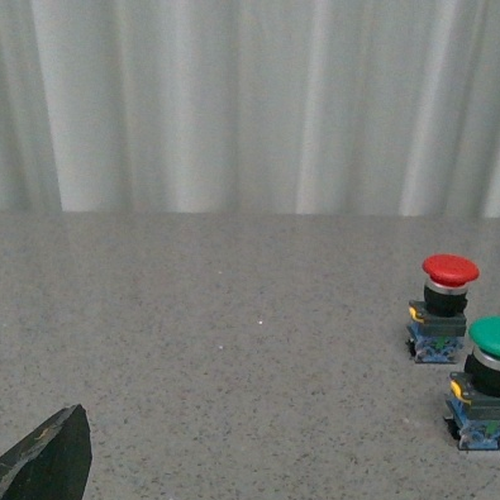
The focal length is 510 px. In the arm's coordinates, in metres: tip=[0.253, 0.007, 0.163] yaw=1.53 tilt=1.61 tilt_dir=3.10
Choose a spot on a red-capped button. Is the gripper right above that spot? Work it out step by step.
Red-capped button: pixel (443, 306)
Where the gripper would land: below the picture
Offset right in the picture ≈ 0.138 m
Offset up in the picture ≈ 0.240 m
Picture right, in the arm's axes = (cos(yaw), sin(yaw)) = (cos(1.53), sin(1.53)) = (0.041, 0.999)
Picture up, in the arm's axes = (-sin(yaw), cos(yaw)) = (-0.999, 0.041)
Move = offset right * picture right + offset up * picture up = 0.138 * (0.041, 0.999) + 0.240 * (-0.999, 0.041) = (-0.234, 0.148) m
Target = tip + move = (0.253, 0.007) + (-0.234, 0.148) = (0.019, 0.155) m
Distance to move = sqrt((-0.234)^2 + 0.148^2) = 0.277 m
Lined up (within 0.02 m)? 0.277 >= 0.02, so no
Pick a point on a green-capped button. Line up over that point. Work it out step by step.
Green-capped button: pixel (495, 379)
Where the gripper would land: below the picture
Offset right in the picture ≈ 0.133 m
Offset up in the picture ≈ 0.147 m
Picture right, in the arm's axes = (cos(yaw), sin(yaw)) = (cos(1.53), sin(1.53)) = (0.041, 0.999)
Picture up, in the arm's axes = (-sin(yaw), cos(yaw)) = (-0.999, 0.041)
Move = offset right * picture right + offset up * picture up = 0.133 * (0.041, 0.999) + 0.147 * (-0.999, 0.041) = (-0.141, 0.139) m
Target = tip + move = (0.253, 0.007) + (-0.141, 0.139) = (0.112, 0.146) m
Distance to move = sqrt((-0.141)^2 + 0.139^2) = 0.198 m
Lined up before the move (within 0.02 m)? 0.198 >= 0.02, so no
